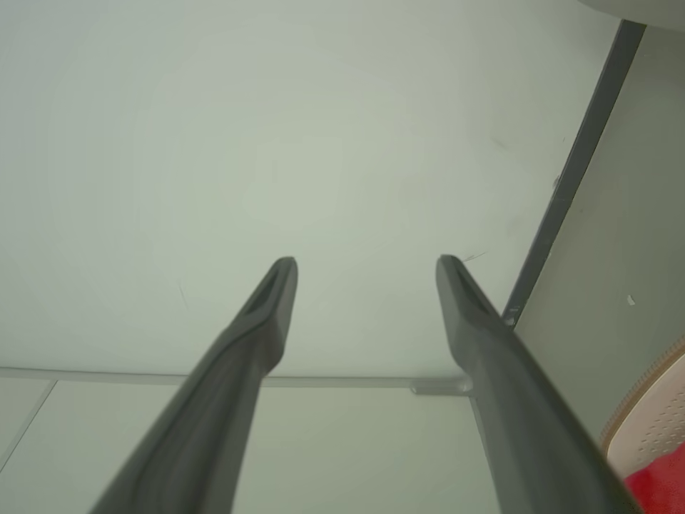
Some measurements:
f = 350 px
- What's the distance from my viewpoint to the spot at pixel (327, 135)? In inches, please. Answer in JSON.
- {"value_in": 24.0}
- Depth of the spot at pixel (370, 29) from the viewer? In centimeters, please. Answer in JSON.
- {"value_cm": 51.7}
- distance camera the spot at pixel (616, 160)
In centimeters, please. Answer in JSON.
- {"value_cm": 60.0}
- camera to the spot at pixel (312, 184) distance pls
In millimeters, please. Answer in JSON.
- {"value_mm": 667}
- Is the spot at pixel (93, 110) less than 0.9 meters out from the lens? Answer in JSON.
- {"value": true}
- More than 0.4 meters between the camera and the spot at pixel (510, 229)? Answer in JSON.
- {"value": true}
